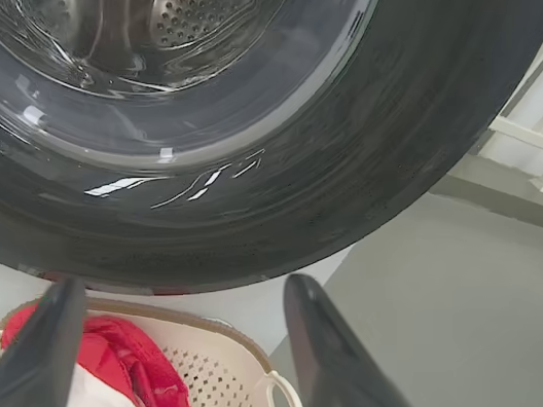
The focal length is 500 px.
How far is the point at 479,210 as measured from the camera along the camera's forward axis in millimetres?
1743

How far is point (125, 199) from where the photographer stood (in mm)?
416

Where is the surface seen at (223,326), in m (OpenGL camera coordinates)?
(-0.051, -0.135, -0.539)

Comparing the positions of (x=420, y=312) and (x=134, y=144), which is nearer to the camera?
(x=134, y=144)

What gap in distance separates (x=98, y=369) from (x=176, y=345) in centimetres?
10.5

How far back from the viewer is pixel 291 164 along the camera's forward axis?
1.439 feet

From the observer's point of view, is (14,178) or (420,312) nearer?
(14,178)

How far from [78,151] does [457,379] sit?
0.851m

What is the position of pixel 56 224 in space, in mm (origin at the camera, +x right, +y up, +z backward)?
(-180, -17, -398)

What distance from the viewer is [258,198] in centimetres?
43.8

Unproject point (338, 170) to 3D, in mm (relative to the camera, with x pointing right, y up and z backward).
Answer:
(55, 27, -434)

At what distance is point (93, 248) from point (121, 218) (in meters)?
0.037

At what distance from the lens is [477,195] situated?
1.717 m

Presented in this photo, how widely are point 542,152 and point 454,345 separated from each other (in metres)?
0.958

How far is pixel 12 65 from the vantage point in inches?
14.71

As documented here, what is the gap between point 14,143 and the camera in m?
0.381

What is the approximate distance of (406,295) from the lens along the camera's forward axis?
1.115 metres

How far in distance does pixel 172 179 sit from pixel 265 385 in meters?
0.277

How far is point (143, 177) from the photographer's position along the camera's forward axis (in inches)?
16.73

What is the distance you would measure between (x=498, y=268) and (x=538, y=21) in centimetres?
123.4

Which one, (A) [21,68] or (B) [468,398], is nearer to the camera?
(A) [21,68]
